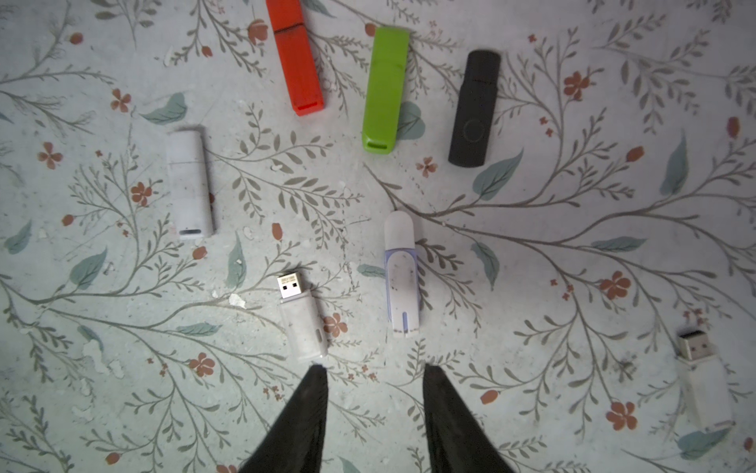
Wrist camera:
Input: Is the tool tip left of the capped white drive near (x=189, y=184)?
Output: no
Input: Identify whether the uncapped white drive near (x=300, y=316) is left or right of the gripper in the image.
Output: left
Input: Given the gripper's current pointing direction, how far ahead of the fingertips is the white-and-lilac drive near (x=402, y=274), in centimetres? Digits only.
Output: 5.9
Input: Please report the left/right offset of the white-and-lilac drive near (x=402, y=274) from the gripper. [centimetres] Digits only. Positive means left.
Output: -1.4
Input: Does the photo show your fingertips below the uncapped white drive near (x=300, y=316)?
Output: yes
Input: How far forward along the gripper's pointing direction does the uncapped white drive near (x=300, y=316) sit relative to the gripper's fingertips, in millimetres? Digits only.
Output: 54
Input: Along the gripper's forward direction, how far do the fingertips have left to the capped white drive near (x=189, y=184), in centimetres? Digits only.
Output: 8.4
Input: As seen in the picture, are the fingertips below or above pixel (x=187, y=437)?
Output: above
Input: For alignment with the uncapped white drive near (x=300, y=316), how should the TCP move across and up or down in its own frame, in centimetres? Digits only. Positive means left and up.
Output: (4.4, -2.1)
